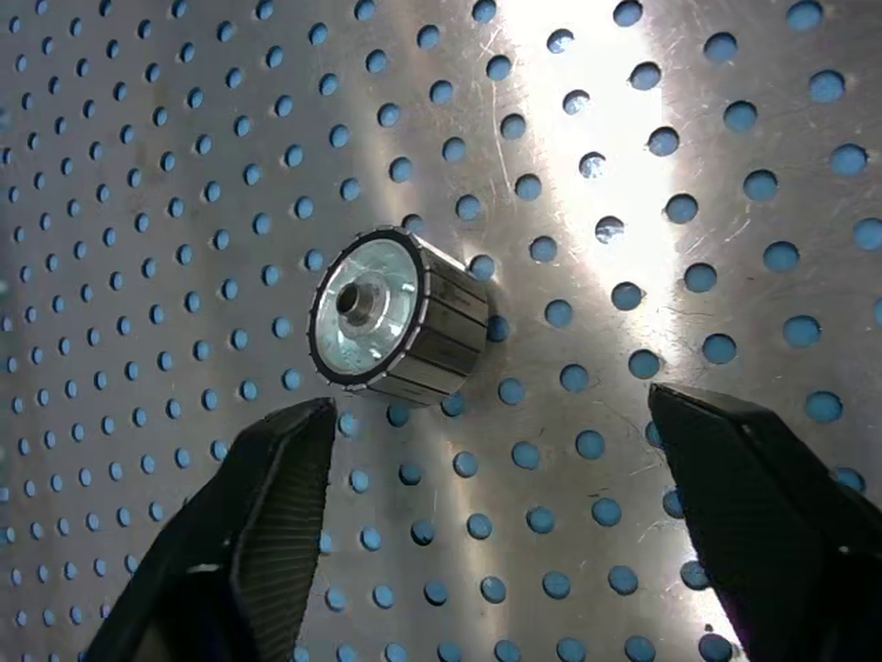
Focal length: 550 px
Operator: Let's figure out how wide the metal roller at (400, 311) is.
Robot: 5.3 centimeters
